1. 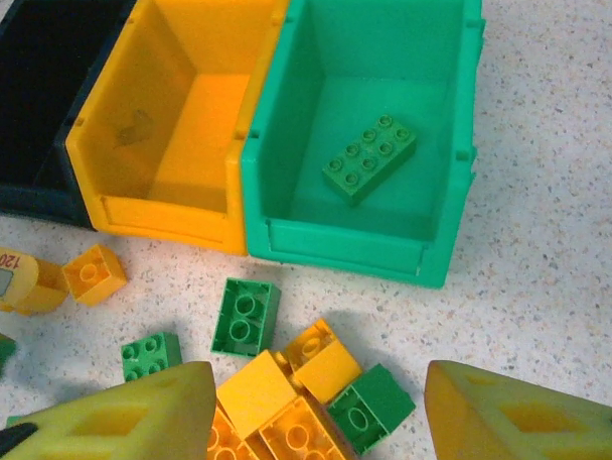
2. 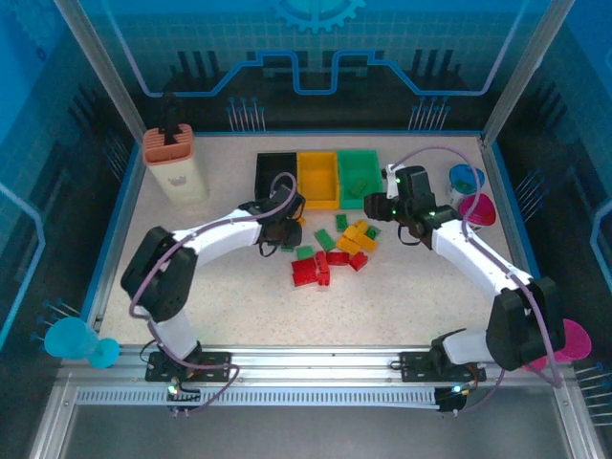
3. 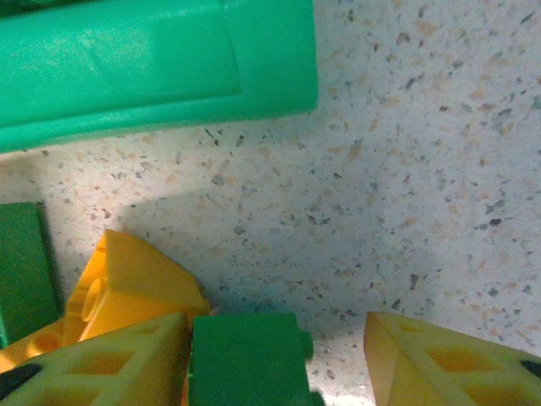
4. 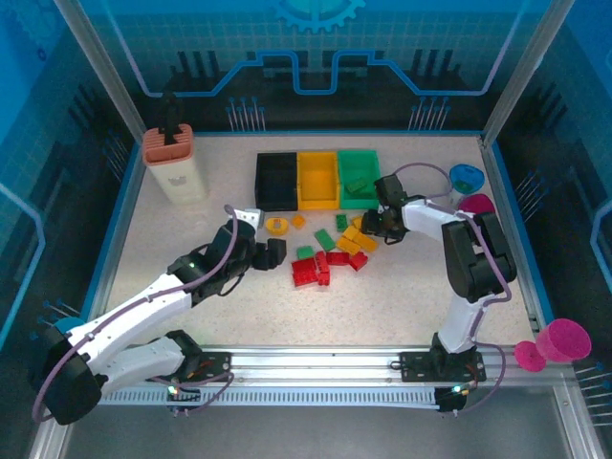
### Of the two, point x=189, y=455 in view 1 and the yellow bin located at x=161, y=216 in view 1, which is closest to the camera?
point x=189, y=455 in view 1

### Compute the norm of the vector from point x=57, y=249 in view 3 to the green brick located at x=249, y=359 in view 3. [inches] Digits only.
3.4

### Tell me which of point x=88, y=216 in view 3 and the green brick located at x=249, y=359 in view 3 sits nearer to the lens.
green brick located at x=249, y=359 in view 3

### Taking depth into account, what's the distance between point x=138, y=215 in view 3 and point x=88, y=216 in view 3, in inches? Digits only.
0.8

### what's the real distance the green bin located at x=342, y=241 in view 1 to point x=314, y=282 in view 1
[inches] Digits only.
2.0

